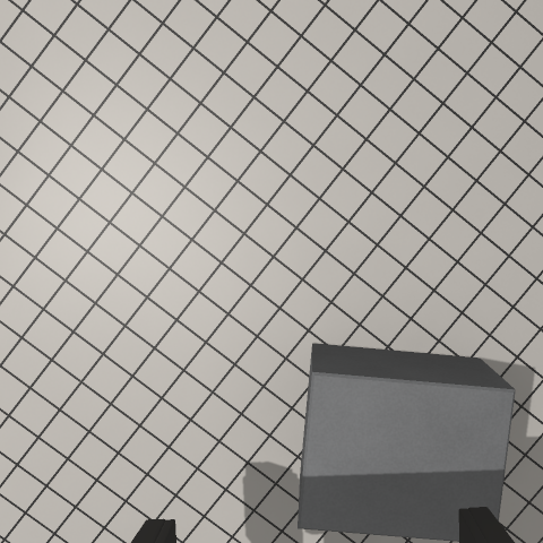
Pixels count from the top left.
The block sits 3.5 centimetres from the gripper's fingertips.
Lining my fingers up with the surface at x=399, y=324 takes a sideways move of 2.8 centimetres right.
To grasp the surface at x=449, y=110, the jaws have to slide right.
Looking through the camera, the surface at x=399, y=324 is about 20.7 centimetres away.
